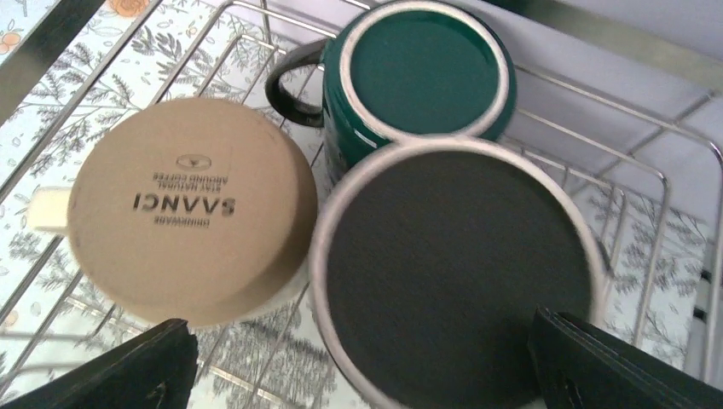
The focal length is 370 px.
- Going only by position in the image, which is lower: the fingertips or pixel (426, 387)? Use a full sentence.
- In the image, pixel (426, 387) appears lower than the fingertips.
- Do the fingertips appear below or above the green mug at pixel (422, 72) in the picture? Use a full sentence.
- In the picture, the fingertips are below the green mug at pixel (422, 72).
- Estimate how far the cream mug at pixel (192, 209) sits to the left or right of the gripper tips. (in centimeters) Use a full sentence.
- The left/right displacement of the cream mug at pixel (192, 209) relative to the tool tip is 6.5 cm left.
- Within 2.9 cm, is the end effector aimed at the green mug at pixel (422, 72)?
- no
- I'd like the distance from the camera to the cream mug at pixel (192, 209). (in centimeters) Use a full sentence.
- The camera sees the cream mug at pixel (192, 209) at a depth of 13.1 cm.
